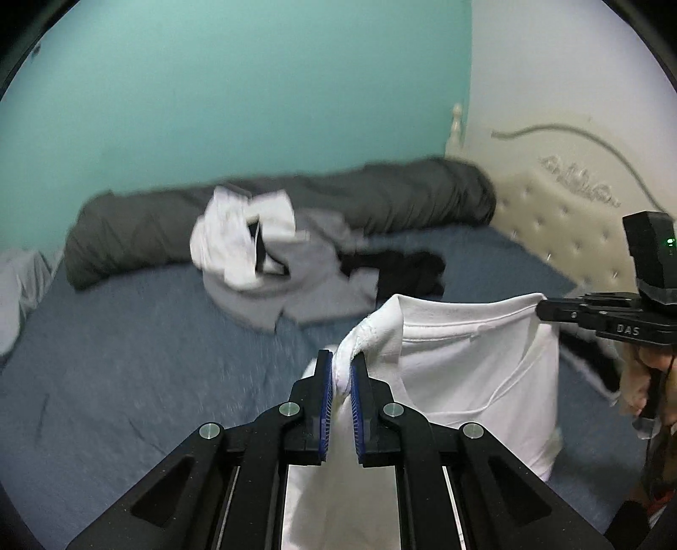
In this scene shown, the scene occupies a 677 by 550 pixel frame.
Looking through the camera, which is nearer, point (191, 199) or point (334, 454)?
point (334, 454)

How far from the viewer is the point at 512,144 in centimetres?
82.1

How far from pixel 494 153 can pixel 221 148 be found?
1170mm

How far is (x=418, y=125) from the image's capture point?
1046 mm

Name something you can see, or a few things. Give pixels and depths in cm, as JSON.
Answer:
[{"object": "blue flecked bedspread", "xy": [127, 360], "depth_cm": 39.9}, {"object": "white cotton T-shirt", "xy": [474, 372], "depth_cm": 16.2}, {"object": "rolled dark grey duvet", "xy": [381, 199], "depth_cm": 88.5}, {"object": "teal wall", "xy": [233, 85], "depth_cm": 69.6}]

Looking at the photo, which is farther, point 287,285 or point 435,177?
point 435,177

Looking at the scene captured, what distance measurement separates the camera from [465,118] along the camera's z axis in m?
1.059

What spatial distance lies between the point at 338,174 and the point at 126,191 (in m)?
0.888

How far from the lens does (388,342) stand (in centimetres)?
13.1

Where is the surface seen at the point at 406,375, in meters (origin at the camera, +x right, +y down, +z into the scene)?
(0.038, 0.052, 0.144)

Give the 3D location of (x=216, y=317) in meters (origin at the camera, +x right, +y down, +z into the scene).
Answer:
(-0.282, 0.067, 0.540)

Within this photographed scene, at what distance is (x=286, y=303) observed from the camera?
0.586 meters

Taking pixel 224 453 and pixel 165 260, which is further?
pixel 165 260

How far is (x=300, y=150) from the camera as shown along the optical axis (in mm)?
945

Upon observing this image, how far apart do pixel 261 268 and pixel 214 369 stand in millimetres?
270

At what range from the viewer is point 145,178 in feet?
2.420

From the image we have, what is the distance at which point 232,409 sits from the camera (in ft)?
1.207

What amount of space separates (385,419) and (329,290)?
54.9cm
